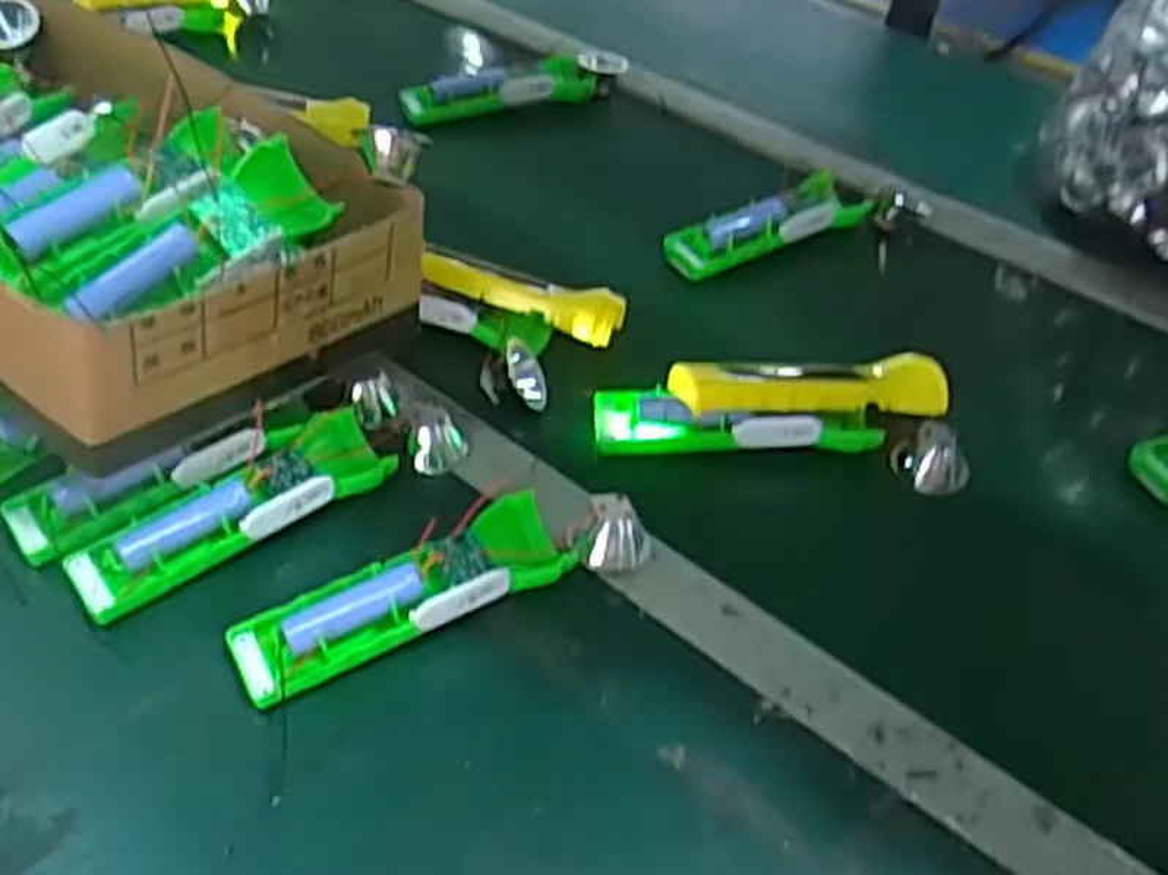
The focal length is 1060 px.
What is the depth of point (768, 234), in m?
0.782
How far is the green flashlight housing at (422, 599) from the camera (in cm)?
51.1
